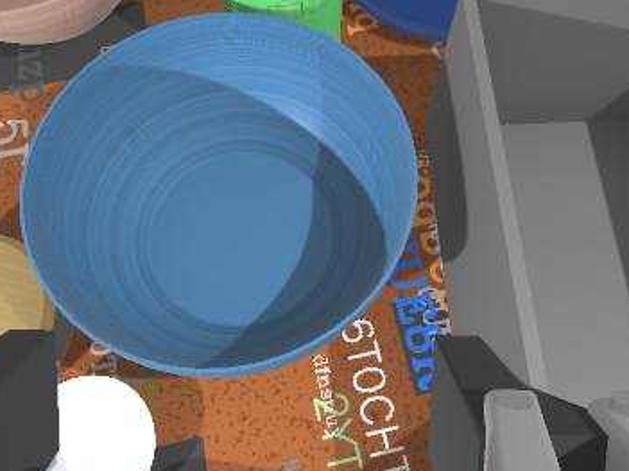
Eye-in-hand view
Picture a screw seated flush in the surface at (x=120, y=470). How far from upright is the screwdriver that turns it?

about 1°

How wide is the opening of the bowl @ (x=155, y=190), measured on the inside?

about 17 cm

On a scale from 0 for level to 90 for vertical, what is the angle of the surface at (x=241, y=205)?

about 0°

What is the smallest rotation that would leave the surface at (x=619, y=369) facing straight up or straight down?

about 0°

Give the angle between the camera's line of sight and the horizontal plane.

about 70°

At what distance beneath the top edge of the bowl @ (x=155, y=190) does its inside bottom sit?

about 8 cm

